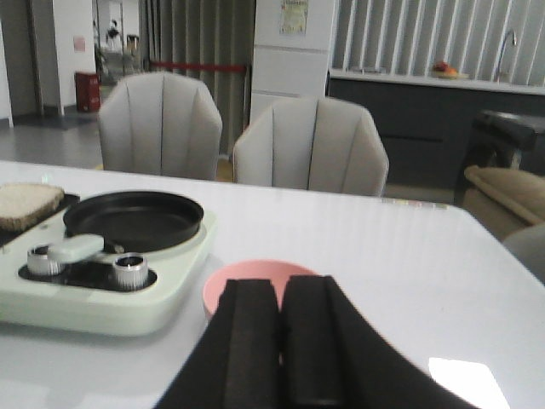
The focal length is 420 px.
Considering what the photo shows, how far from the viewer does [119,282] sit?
1.296 ft

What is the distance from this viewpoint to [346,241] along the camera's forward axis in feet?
2.24

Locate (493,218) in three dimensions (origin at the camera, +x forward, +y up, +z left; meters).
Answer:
(1.430, -0.081, -0.755)

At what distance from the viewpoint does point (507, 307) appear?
53.2 cm

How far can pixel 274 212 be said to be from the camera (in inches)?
30.74

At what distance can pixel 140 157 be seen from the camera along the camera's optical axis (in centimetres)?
176.8

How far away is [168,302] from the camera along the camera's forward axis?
0.39m

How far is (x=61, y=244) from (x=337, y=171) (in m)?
1.03

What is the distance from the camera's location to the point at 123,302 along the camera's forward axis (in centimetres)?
37.6

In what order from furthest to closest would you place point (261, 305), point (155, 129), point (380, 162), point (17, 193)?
point (155, 129)
point (380, 162)
point (17, 193)
point (261, 305)

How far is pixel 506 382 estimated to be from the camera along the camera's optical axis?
0.40m

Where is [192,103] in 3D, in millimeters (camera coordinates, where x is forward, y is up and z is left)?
(1756, 381, 324)

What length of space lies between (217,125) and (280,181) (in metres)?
0.48

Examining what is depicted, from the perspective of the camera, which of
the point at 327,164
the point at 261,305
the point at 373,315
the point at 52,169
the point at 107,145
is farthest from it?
the point at 107,145

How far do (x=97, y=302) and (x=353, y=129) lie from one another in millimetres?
1065

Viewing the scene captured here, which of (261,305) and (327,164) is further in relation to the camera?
(327,164)

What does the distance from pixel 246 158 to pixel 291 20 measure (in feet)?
6.97

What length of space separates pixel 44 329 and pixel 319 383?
0.43 metres

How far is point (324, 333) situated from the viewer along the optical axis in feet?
0.29

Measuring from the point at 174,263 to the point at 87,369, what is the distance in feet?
0.40

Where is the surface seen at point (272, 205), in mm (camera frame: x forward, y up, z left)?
(815, -22, -3)

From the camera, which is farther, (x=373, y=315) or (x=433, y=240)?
(x=433, y=240)

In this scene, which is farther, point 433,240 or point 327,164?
point 327,164
